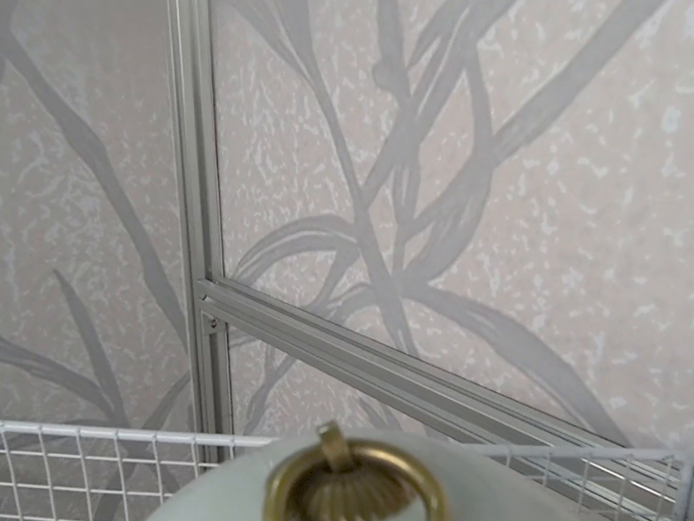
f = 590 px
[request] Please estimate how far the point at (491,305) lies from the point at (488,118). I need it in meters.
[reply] 0.118
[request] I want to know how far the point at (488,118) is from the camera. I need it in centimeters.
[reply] 40.3
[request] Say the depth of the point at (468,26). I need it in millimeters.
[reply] 404
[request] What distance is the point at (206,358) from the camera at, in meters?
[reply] 0.675
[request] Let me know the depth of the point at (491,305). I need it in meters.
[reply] 0.423
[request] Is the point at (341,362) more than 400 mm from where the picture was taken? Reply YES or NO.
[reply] YES.
